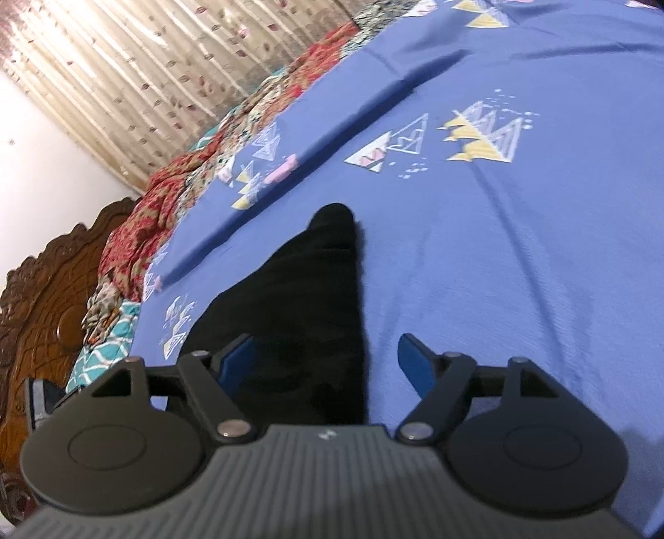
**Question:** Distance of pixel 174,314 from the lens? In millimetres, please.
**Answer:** I'd say 550 millimetres.

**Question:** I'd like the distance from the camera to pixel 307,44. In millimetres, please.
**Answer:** Looks like 894 millimetres.

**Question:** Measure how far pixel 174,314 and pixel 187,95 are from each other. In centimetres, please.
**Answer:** Close to 95.6 centimetres.

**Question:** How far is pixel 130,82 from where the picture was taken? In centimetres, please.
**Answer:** Roughly 92.7 centimetres.

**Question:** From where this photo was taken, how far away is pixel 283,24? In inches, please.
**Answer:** It's roughly 32.7 inches from the lens.

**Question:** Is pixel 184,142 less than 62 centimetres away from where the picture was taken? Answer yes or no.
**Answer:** No.

